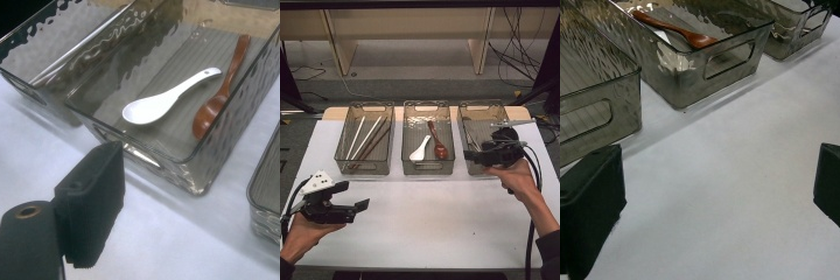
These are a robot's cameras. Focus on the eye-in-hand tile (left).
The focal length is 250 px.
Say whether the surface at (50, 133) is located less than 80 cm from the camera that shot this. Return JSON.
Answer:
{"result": true}
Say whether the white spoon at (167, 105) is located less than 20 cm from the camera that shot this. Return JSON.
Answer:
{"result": false}
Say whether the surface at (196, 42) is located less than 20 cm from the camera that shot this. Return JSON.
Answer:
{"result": false}
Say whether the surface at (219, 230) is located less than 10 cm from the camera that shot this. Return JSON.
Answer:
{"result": false}
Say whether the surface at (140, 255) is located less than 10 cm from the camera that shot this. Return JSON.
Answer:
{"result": false}
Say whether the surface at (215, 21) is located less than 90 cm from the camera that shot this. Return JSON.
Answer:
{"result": true}
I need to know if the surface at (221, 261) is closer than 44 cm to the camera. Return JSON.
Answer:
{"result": true}
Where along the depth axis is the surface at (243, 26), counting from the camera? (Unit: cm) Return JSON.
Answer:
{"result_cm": 34.5}
